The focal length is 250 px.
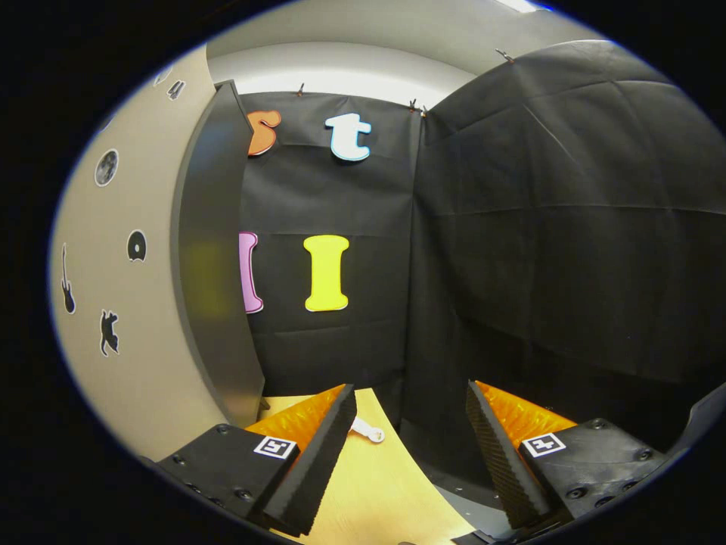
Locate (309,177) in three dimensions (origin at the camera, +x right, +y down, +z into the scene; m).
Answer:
(-0.200, -0.372, 0.782)

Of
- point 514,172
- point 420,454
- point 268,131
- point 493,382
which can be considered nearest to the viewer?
point 514,172

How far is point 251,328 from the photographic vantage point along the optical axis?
76.2 centimetres

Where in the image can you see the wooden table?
(377, 485)

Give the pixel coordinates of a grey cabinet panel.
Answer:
(215, 264)

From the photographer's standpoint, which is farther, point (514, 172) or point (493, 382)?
point (493, 382)

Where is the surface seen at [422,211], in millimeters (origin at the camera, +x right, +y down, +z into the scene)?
(222, -269, 889)

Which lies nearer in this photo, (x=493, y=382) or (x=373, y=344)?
(x=493, y=382)

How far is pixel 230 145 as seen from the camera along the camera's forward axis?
15.88 inches

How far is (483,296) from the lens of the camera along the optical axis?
23.70 inches

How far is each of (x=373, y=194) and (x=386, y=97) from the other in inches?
23.16

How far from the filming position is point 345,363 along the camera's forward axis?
89.9cm

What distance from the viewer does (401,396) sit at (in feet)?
3.32

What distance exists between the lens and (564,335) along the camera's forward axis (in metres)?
0.36

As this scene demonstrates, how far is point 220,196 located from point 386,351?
0.85m

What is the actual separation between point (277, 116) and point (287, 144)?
0.16 m

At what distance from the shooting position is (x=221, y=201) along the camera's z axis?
1.420 feet

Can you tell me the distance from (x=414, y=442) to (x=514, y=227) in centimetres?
125.0

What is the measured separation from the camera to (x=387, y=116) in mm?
848
